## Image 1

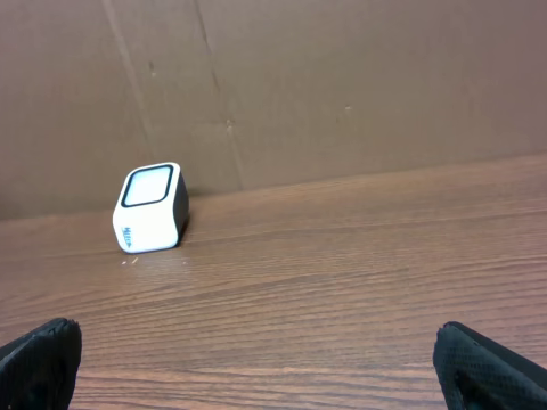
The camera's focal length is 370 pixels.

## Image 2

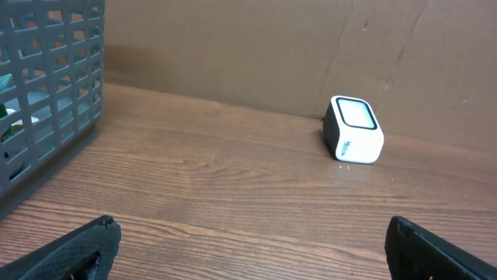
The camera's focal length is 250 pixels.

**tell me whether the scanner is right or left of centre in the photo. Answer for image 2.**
right

